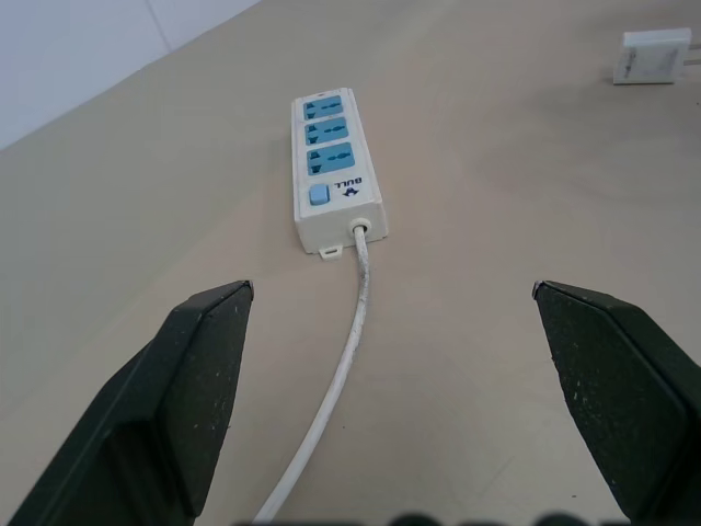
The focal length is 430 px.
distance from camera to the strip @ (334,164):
11.3 inches
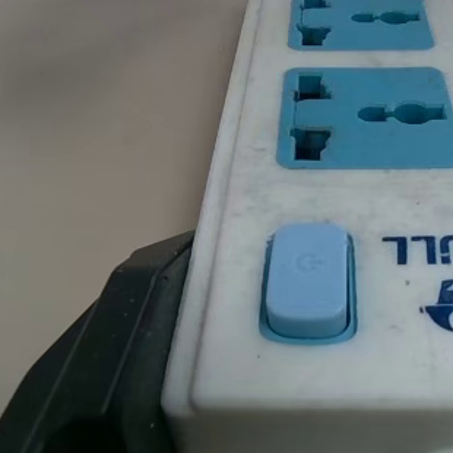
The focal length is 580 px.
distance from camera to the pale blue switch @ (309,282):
3.0 inches
